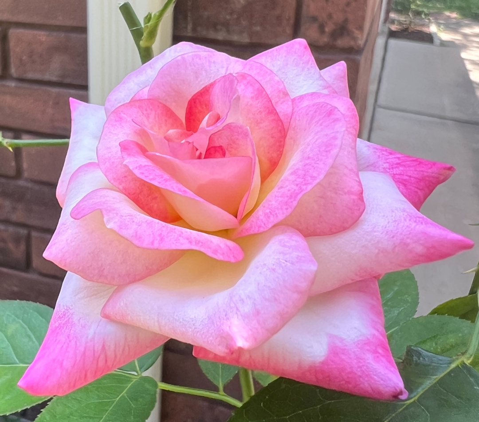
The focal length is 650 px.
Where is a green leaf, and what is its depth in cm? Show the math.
Pixel: (431, 335)
Edge pixels: (387, 338), (472, 332)
Apparent span = sqrt((472 - 387)^2 + (338 - 332)^2) = 85 px
True span ≈ 3.1 cm
Distance from the camera = focal length * true span / apparent span = 650 * 3.1 / 85 = 23.7 cm
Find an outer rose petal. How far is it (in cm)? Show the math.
Pixel: (222, 294)
Edge pixels: (103, 315), (316, 270)
Apparent span = sqrt((316 - 103)^2 + (315 - 270)^2) = 218 px
True span ≈ 5.6 cm
Distance from the camera = focal length * true span / apparent span = 650 * 5.6 / 218 = 16.7 cm
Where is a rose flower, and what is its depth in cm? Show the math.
Pixel: (233, 223)
Edge pixels: (52, 240), (468, 240)
Apparent span = 468 - 52 = 416 px
True span ≈ 11.3 cm
Distance from the camera = focal length * true span / apparent span = 650 * 11.3 / 416 = 17.7 cm
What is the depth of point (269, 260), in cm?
16.9
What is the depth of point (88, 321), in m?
0.18
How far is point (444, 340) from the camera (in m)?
0.23
